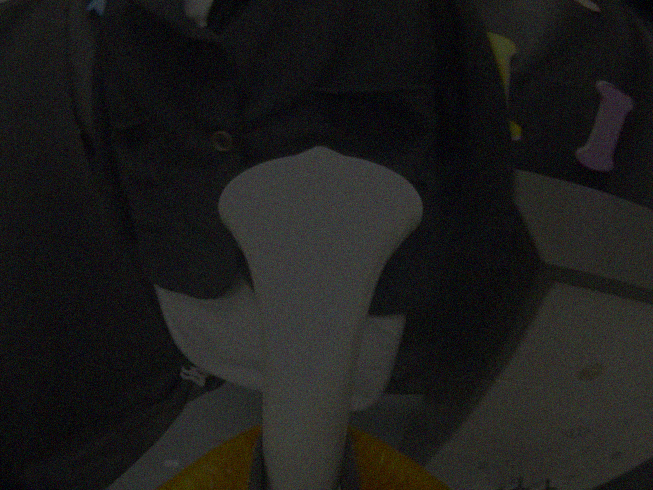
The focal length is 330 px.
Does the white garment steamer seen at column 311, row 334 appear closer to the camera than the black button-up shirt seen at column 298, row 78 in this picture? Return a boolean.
true
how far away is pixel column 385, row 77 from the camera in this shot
about 0.195 m
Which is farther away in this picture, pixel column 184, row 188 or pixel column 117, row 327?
pixel column 117, row 327
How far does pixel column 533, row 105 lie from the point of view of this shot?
about 0.508 m
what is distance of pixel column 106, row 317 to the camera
about 0.846 m
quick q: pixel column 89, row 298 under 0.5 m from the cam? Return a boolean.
false
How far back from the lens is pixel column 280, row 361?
about 0.116 m
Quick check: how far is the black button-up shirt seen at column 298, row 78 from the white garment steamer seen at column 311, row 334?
about 0.197 m
